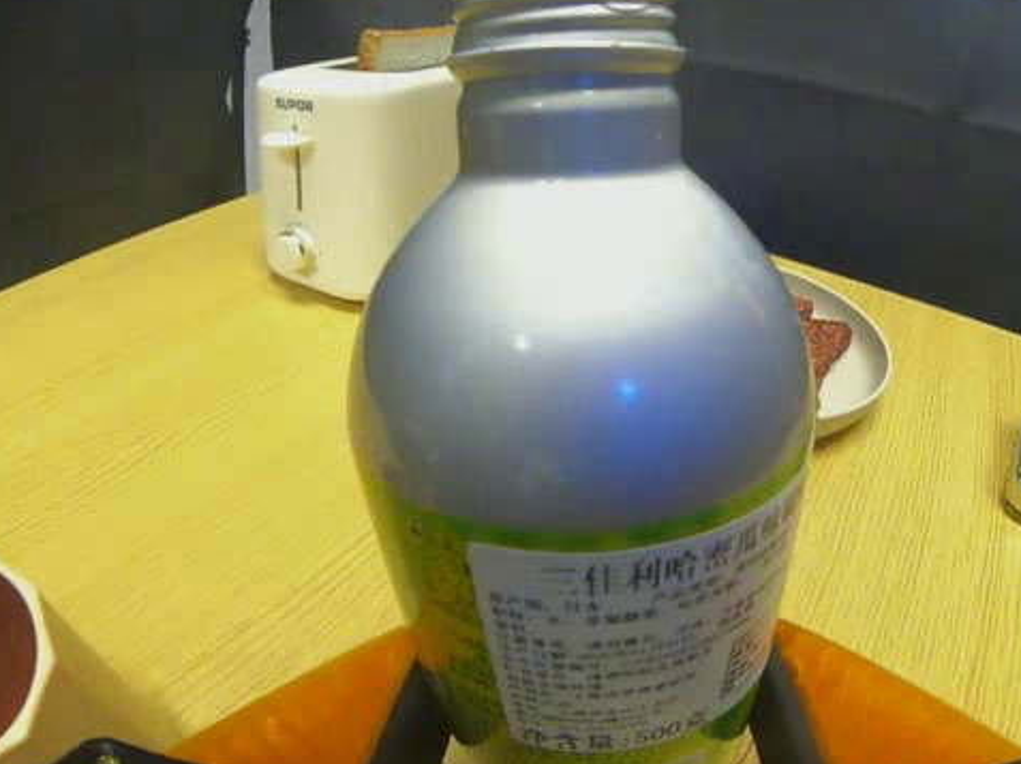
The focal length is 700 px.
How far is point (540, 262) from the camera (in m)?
0.074
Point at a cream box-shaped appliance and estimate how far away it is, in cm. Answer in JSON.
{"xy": [360, 127], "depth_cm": 37.6}
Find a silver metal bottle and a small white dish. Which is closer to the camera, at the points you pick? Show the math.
Silver metal bottle: pixel (578, 394), depth ~ 7.1 cm
Small white dish: pixel (855, 384), depth ~ 37.5 cm
Depths: 7.1 < 37.5
Closer: silver metal bottle
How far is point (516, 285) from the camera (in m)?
0.073
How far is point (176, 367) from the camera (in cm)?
36.7
